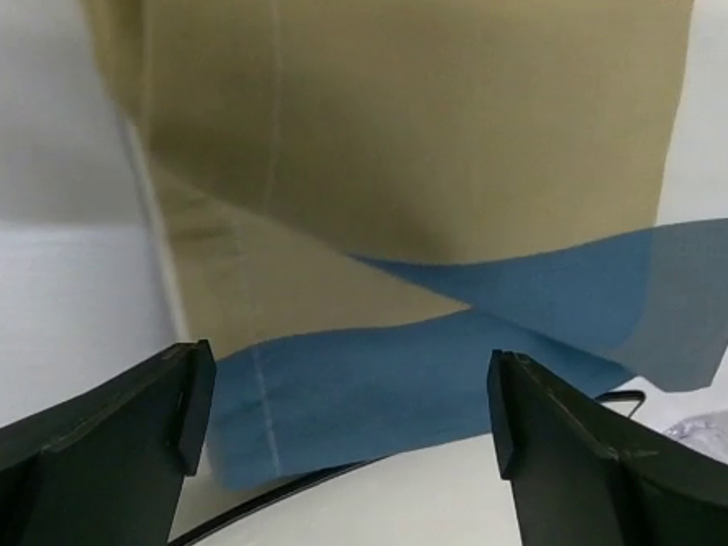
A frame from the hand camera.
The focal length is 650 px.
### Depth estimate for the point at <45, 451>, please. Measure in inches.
It's roughly 3.3 inches from the lens.

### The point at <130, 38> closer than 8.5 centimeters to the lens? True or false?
False

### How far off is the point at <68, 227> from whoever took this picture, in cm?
Looks like 15.8 centimeters.

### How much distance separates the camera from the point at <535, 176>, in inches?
Roughly 7.3 inches.

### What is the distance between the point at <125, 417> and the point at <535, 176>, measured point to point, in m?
Estimated: 0.130 meters.

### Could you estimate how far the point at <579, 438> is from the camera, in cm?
Approximately 9.1 centimeters.

